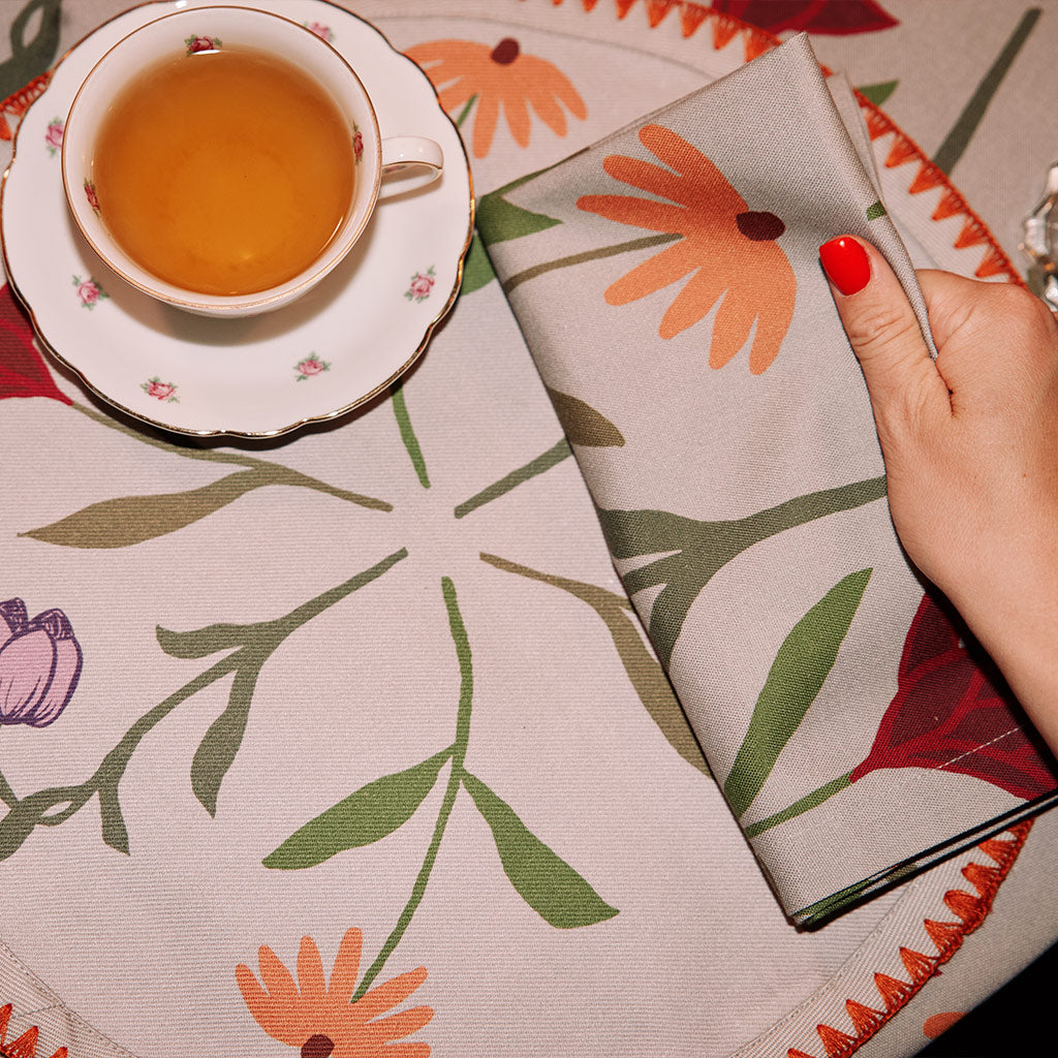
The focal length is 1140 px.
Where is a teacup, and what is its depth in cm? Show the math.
Pixel: (206, 168)
Endpoints: (62, 159), (440, 162)
Span in the image = √((440 − 62)² + (162 − 159)²) = 378 px
Actual span ≈ 11.3 cm
Distance = focal length × actual span ÷ span in the image = 1140 × 11.3 ÷ 378 = 34.1 cm
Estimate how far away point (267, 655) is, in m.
0.365
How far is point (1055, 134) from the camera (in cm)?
40.2
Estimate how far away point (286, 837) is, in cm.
36.0
